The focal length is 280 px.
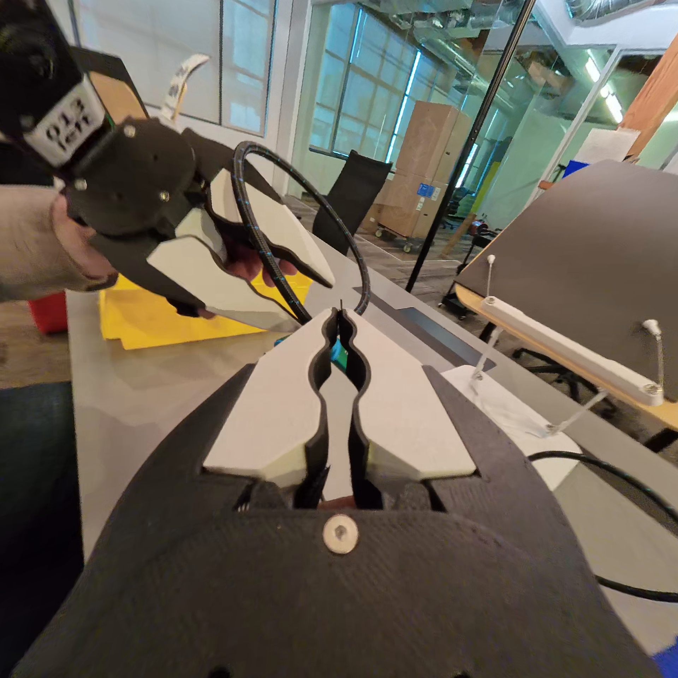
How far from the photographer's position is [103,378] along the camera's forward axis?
1.155 feet

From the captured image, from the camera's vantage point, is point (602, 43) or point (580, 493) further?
point (602, 43)

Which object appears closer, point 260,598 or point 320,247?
point 260,598

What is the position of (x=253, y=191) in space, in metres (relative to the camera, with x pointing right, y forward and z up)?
(-0.050, 0.168, 0.087)

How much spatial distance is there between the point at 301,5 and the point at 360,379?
5.758 metres

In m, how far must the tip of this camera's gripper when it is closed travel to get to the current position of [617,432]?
0.664

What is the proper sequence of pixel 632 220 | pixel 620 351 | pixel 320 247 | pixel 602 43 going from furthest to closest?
pixel 602 43
pixel 320 247
pixel 632 220
pixel 620 351

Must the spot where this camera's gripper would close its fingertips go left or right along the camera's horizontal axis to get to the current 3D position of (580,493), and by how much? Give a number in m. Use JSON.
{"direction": "right", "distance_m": 0.330}

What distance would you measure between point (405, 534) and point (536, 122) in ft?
17.936

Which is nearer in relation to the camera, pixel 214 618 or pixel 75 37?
pixel 214 618

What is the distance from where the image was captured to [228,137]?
14.287 feet

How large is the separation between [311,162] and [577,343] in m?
5.634

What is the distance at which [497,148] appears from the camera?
452.8 cm

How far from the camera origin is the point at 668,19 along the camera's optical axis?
2413 mm

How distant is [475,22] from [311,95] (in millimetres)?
2338

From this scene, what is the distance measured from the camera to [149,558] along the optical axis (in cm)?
4.9

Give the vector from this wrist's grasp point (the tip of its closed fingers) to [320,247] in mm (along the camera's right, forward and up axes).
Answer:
(-65, 854, 311)

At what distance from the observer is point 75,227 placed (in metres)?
0.189

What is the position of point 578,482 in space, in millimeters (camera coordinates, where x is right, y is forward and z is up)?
(340, 405, -204)

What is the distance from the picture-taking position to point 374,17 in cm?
433.3

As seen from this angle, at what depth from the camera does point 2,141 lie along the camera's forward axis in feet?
4.472

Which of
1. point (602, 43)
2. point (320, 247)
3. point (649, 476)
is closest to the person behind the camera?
point (649, 476)

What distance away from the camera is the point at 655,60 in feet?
9.641

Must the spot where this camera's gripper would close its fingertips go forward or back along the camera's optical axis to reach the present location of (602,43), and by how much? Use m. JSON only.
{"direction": "forward", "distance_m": 2.595}

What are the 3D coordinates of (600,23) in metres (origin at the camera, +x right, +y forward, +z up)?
(2.509, 2.730, 3.031)

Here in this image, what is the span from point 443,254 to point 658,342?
13.996ft

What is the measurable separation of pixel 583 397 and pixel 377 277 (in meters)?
1.958
